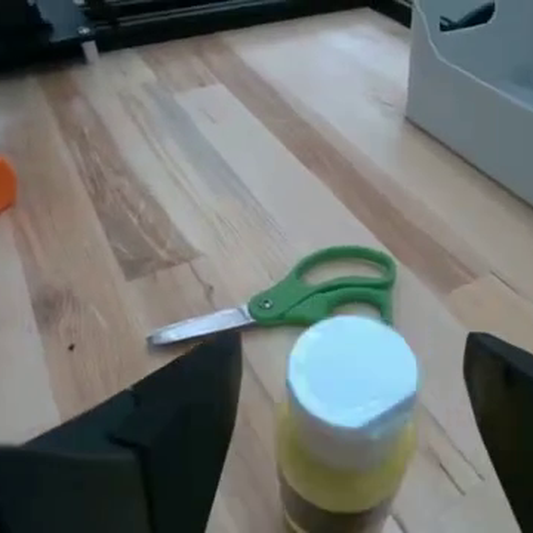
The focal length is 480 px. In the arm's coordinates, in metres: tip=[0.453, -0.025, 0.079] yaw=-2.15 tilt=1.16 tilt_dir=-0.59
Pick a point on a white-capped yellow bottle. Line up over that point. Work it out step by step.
White-capped yellow bottle: pixel (345, 407)
Where the gripper would land: (356, 349)
Error right in the image: about -0.004 m
Error up in the image: about -0.020 m
Image right, in the arm's axes = (cos(yaw), sin(yaw)) = (cos(-2.15), sin(-2.15)) = (-0.547, -0.837)
Image up, in the arm's axes = (-sin(yaw), cos(yaw)) = (0.837, -0.547)
Move = error right * image right + error up * image up = -0.004 * (-0.547, -0.837) + (-0.020) * (0.837, -0.547) = (-0.015, 0.014) m
Goal = tip + move = (0.453, -0.025) + (-0.015, 0.014) = (0.438, -0.011) m
Distance to move = sqrt((-0.015)^2 + 0.014^2) = 0.021 m
Lined up before moving (within 0.02 m)? 0.021 >= 0.02, so no
